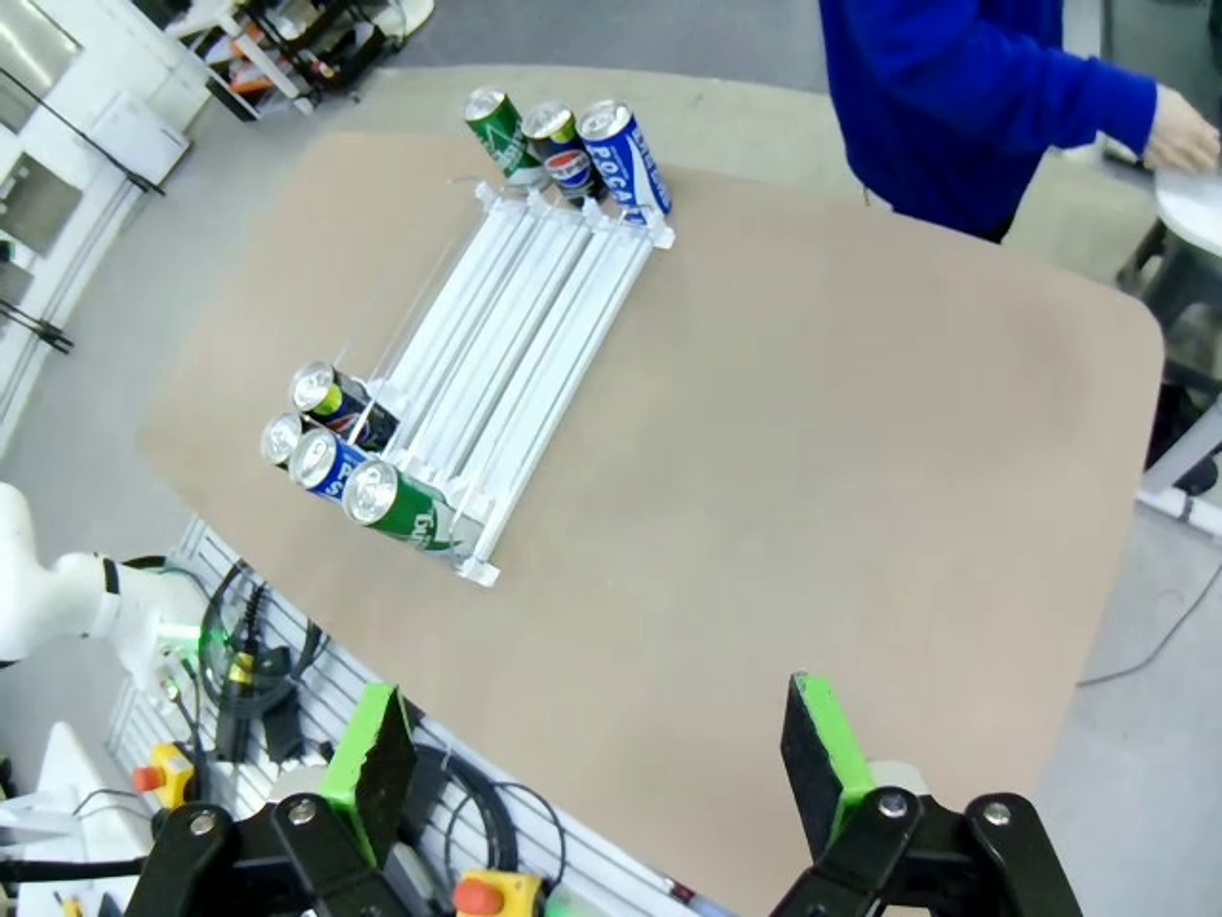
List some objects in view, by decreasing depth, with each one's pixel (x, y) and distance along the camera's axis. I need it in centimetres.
1. white plastic rack: [478, 386], 67.2 cm
2. green soda can: [491, 115], 62.9 cm
3. black soda can: [548, 128], 61.0 cm
4. black soda can: [283, 432], 58.5 cm
5. black soda can: [321, 392], 58.3 cm
6. blue soda can: [611, 134], 56.2 cm
7. blue soda can: [321, 463], 53.0 cm
8. green soda can: [379, 497], 49.6 cm

